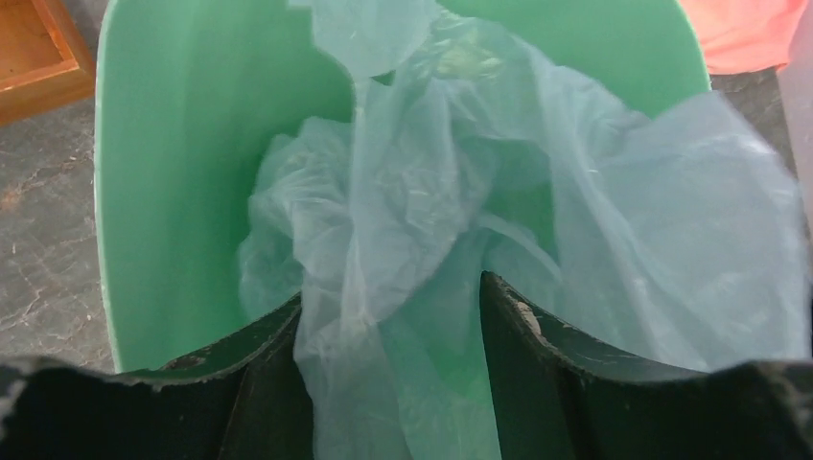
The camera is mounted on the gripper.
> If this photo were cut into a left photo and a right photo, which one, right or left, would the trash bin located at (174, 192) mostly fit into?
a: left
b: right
a
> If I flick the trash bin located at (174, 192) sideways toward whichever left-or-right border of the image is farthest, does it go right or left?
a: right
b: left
a
